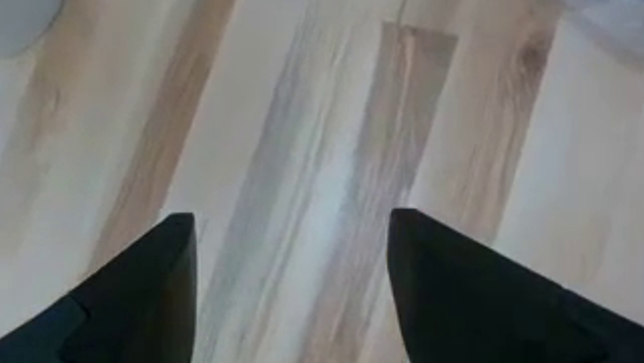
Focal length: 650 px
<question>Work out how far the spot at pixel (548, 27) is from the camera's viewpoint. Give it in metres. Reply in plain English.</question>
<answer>The spot at pixel (548, 27) has a depth from the camera of 0.33 meters.</answer>
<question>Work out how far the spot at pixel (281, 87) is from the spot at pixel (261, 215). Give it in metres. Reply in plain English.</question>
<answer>As the crow flies, the spot at pixel (281, 87) to the spot at pixel (261, 215) is 0.07 meters.</answer>
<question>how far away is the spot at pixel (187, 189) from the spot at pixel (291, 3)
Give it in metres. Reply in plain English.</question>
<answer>Taking depth into account, the spot at pixel (291, 3) and the spot at pixel (187, 189) are 0.12 meters apart.</answer>
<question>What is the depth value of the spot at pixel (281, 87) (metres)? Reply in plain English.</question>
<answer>From the lens, the spot at pixel (281, 87) is about 0.36 meters away.</answer>
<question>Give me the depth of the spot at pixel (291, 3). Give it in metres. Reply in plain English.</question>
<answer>The spot at pixel (291, 3) has a depth from the camera of 0.37 meters.</answer>
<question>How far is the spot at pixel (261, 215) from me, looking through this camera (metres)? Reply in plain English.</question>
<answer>Relative to the camera, the spot at pixel (261, 215) sits at a depth of 0.35 meters.</answer>
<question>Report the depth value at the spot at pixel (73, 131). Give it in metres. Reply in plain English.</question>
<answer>The spot at pixel (73, 131) is at a depth of 0.40 meters.</answer>
